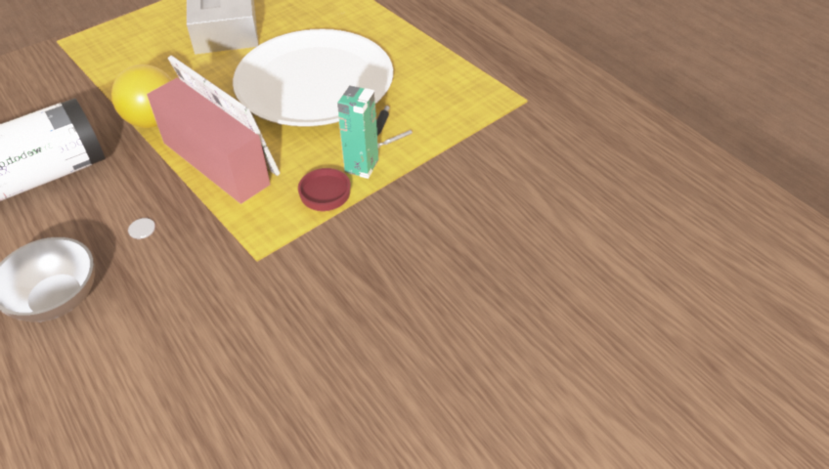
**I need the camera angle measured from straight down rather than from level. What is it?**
42°

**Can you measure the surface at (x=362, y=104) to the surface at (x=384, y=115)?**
11.7 cm

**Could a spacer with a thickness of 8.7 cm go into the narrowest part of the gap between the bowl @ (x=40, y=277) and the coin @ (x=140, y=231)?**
no

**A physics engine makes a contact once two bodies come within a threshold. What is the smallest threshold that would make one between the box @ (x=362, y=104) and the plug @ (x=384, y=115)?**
3.2 cm

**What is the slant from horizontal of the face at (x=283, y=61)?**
0°

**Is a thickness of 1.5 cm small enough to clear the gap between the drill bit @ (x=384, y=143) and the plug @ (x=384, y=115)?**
no

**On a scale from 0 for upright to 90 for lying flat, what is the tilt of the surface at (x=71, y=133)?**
40°

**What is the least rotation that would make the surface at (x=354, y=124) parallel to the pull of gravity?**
0°

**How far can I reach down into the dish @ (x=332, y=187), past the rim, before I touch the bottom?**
0.7 cm

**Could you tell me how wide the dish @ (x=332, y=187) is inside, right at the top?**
4.7 cm

